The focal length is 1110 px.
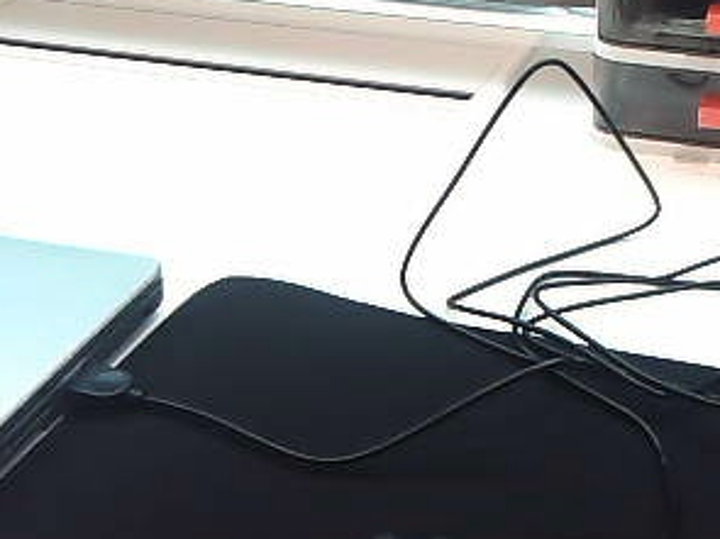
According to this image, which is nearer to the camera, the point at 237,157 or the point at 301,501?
the point at 301,501

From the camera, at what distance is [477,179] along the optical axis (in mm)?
543

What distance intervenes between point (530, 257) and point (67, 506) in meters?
0.21

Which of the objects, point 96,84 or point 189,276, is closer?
point 189,276

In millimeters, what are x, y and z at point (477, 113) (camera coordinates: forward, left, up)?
(612, -64, 87)

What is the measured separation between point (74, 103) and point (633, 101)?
1.030 ft

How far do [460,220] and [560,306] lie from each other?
84mm

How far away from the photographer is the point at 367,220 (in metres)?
0.51

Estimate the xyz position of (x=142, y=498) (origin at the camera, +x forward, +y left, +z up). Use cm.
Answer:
(35.4, 6.3, -6.7)

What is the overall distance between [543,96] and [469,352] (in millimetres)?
263

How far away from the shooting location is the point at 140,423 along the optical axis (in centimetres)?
38.6

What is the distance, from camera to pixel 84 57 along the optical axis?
71.7cm

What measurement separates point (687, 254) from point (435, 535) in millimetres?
198

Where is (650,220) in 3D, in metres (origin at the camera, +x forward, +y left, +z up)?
(0.493, -0.131, 0.021)

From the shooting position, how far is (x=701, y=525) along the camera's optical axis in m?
0.33

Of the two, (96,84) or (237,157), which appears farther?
(96,84)

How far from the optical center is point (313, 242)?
49.7cm

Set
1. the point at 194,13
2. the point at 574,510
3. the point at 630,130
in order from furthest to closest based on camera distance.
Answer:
the point at 194,13
the point at 630,130
the point at 574,510

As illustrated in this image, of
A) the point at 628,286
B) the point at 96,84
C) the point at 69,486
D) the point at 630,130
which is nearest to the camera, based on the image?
the point at 69,486

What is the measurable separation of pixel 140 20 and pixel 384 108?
0.23 meters

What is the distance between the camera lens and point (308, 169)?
56.1 cm

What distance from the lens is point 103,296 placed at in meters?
0.43

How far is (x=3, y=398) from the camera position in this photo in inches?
14.99
